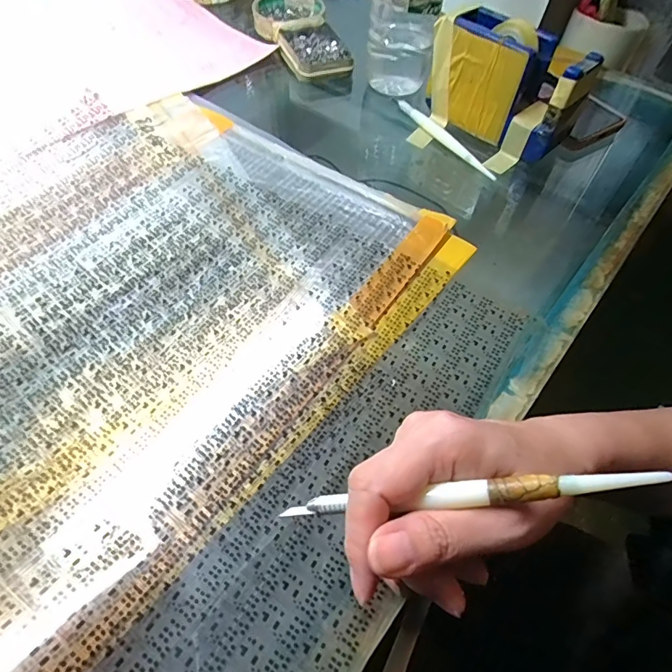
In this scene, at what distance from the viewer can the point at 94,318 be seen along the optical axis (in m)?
0.286

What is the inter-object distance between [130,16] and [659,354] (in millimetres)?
1640

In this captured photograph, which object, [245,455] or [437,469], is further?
[245,455]

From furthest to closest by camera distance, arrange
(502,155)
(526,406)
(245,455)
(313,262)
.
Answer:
(502,155) > (313,262) > (526,406) > (245,455)

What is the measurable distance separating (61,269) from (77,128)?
6.37 inches

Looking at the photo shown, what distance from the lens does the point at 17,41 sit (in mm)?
425

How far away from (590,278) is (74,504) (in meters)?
0.358

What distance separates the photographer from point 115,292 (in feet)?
0.983

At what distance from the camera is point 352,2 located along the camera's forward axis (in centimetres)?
65.8

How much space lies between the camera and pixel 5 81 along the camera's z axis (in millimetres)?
398

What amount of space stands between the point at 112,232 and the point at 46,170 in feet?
0.319

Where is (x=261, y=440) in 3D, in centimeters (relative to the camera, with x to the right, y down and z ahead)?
(-4.1, 5.8, 24.7)

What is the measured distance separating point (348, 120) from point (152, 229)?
51.9 cm

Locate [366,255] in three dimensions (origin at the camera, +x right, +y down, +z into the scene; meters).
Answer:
(0.022, -0.059, 0.328)

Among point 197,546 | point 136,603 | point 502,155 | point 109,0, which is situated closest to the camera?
point 136,603

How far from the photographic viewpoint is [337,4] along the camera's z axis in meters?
0.670

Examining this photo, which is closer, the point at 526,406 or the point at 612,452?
the point at 612,452

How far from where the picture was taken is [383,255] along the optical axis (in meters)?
0.328

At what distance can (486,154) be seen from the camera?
0.428 m

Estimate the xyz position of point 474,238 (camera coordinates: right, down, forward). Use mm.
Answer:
(174, -123, 568)

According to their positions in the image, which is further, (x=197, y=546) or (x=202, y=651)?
(x=197, y=546)

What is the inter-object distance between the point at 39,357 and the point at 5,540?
0.356 feet

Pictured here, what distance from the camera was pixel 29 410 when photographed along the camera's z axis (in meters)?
0.247
